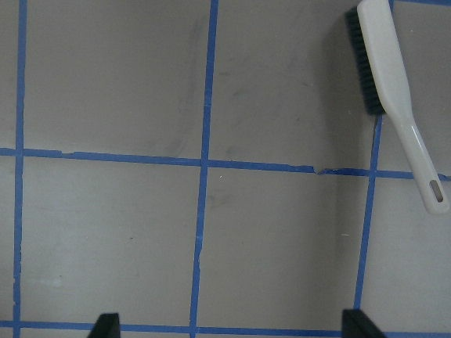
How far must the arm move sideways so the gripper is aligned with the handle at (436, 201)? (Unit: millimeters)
262mm right
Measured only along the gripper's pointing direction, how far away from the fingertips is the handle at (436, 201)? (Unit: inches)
10.4in
